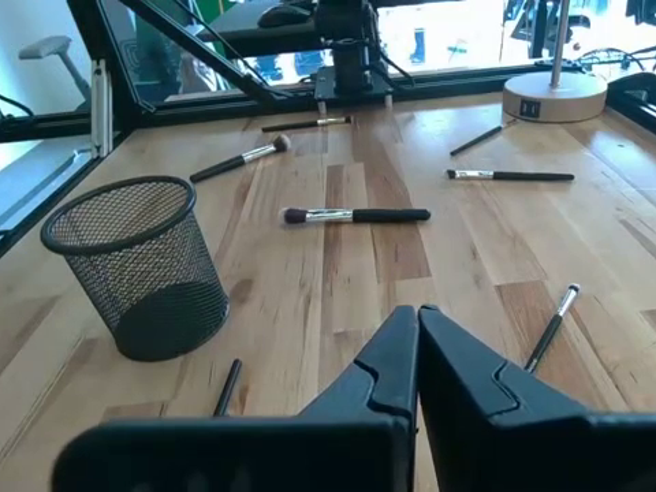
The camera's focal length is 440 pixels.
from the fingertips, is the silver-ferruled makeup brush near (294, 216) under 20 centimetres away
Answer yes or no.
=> no
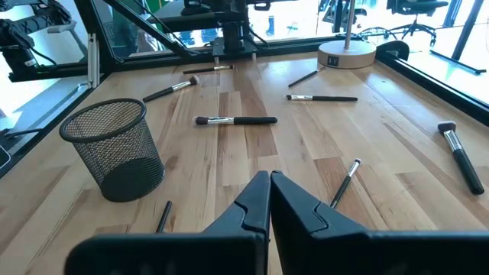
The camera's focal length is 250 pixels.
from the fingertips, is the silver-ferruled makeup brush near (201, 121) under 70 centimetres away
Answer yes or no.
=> yes
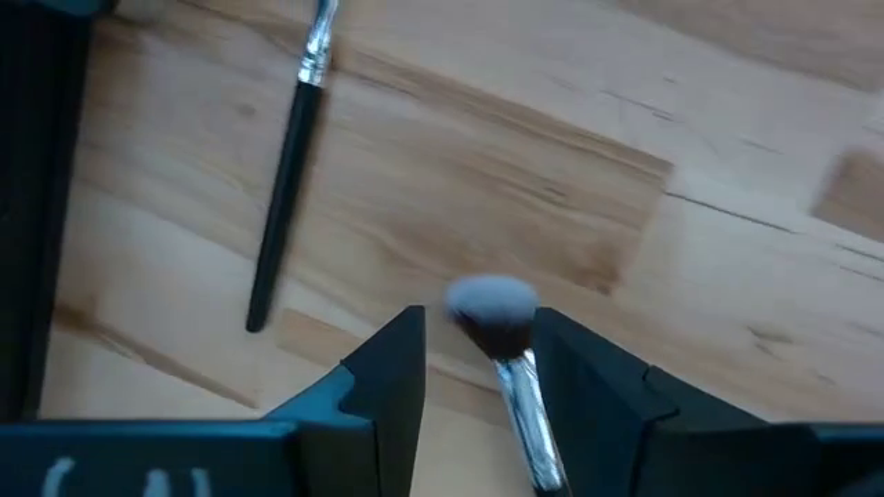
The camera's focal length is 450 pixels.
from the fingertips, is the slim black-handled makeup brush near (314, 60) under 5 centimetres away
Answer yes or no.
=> no
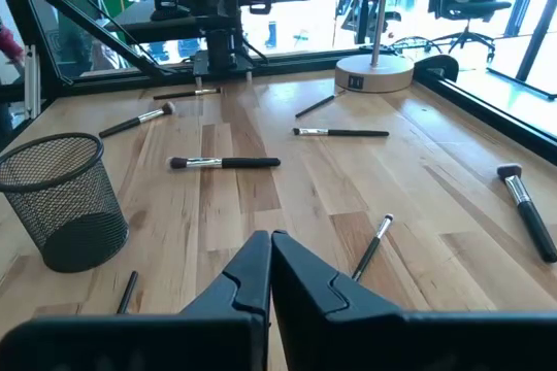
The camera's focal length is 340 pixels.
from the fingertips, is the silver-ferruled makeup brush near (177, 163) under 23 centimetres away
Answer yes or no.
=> no
